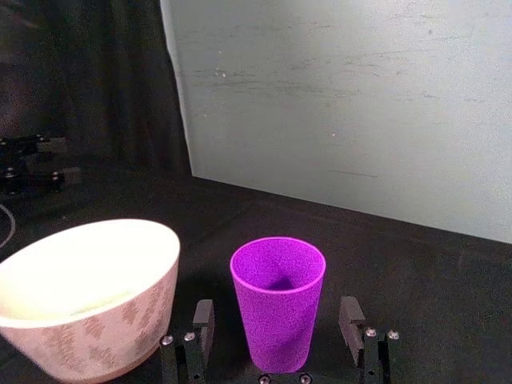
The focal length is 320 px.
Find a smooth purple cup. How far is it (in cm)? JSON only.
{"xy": [278, 272], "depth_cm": 24.7}
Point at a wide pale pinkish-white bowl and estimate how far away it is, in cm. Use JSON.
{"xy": [88, 292], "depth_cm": 28.4}
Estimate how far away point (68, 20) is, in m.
0.76
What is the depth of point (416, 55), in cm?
59.9
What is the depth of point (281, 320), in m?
0.19
